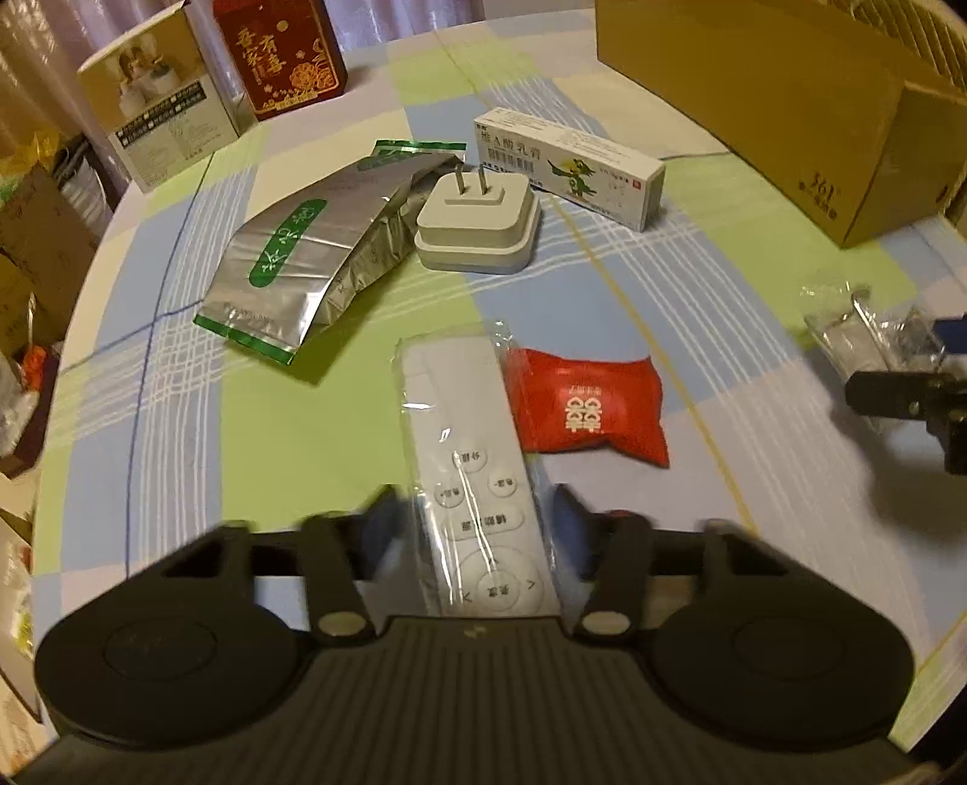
Suppose the silver foil pouch at (294, 268) stays put and the white plug adapter at (475, 224) gets nudged toward it. Seen from the camera, does the white plug adapter at (475, 224) slide right or left?
Left.
If the robot was trying to centre the cardboard box at (149, 88), did its aim overshoot to the right?
Yes.
Sharing only one half of the picture, right or left, which half would mostly leave out the silver foil pouch at (294, 268)?
Right.
